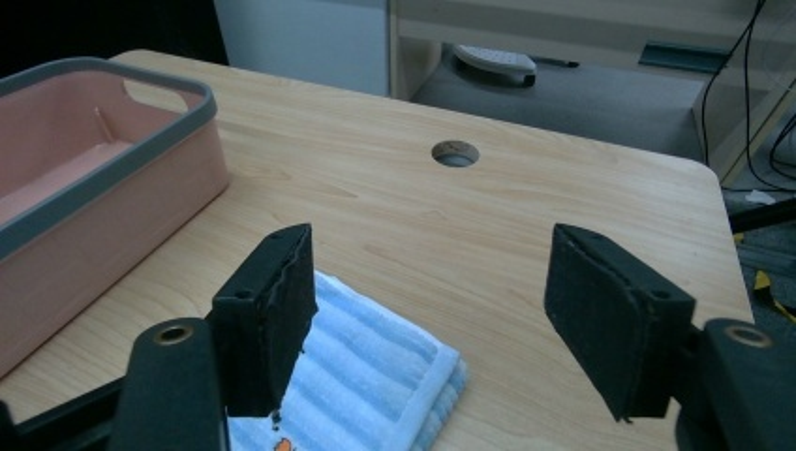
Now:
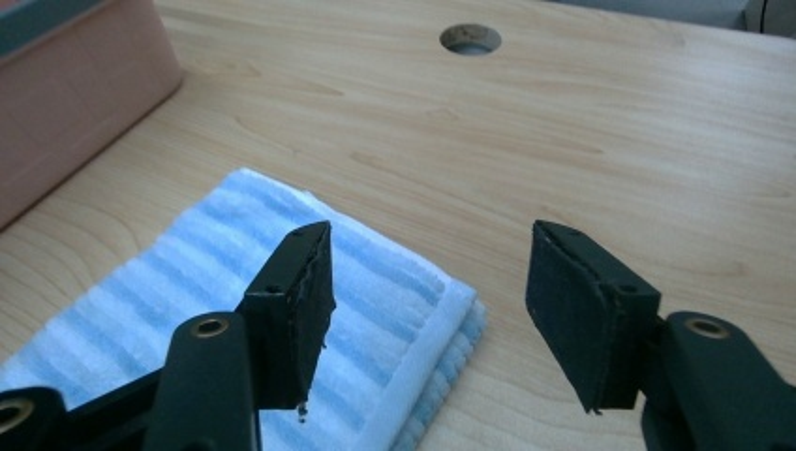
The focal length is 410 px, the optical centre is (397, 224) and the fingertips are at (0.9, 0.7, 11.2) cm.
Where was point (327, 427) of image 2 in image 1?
out of view
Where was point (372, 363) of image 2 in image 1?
[386, 405]
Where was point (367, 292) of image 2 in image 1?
[381, 354]
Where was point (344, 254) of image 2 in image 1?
[364, 325]
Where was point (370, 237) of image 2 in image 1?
[383, 313]
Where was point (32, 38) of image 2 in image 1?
[143, 164]
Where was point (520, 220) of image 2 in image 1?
[493, 300]
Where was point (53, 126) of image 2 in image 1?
[141, 222]
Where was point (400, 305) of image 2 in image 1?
[406, 363]
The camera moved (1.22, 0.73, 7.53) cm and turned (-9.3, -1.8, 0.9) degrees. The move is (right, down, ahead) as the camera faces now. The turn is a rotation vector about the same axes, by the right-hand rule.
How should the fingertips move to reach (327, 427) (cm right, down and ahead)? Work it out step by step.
Match in image 1: out of view, so can't triangulate
Depth ≈ 14.7 cm
Right of the camera = (x - centre x) × depth / focal length = (327 - 397) × 14.7 / 410 = -2.5 cm
Down from the camera = (y - centre y) × depth / focal length = (427 - 224) × 14.7 / 410 = 7.3 cm
Offset = (right, down, depth) - fingertips = (-2.5, 7.3, 14.7) - (0.9, 0.7, 11.2) = (-3.4, 6.6, 3.5) cm
Between the fingers? no
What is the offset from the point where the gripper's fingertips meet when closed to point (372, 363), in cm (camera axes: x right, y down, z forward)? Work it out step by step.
Match in image 1: (386, 405)
Lens distortion: small
Without the rotation = (386, 405) rotated by (9.3, 1.8, -0.9) degrees = (401, 330)
Shift in y = 330 - 363 = -33 px
Pixels from centre = 330 - 224 = 106 px
Depth = (focal length × move down - pixels from centre × move ahead) / shift = (410 × 0.73 - 106 × 7.53) / (-33) = (299.3 - 798.18) / (-33) = -498.88 / (-33) = 15.1 cm
Right of the camera = (x - centre x) × depth / focal length = (372 - 397) × 15.1 / 410 = -0.9 cm
Down from the camera = (y - centre y) × depth / focal length = (363 - 224) × 15.1 / 410 = 5.1 cm
Offset = (right, down, depth) - fingertips = (-0.9, 5.1, 15.1) - (0.9, 0.7, 11.2) = (-1.8, 4.4, 3.9) cm
Between the fingers? no
